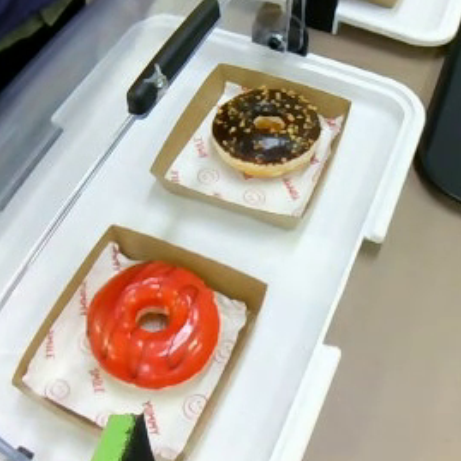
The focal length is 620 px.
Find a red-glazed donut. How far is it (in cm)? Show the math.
Location: (144, 359)
Opposite edges: (92, 304), (215, 345)
Span in pixels = √((215 − 92)² + (345 − 304)²) = 130 px
True span ≈ 8.9 cm
Depth = focal length × true span / span in pixels = 620 × 8.9 / 130 = 42.4 cm
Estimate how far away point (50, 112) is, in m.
0.325
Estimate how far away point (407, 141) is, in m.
0.540
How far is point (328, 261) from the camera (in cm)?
48.2
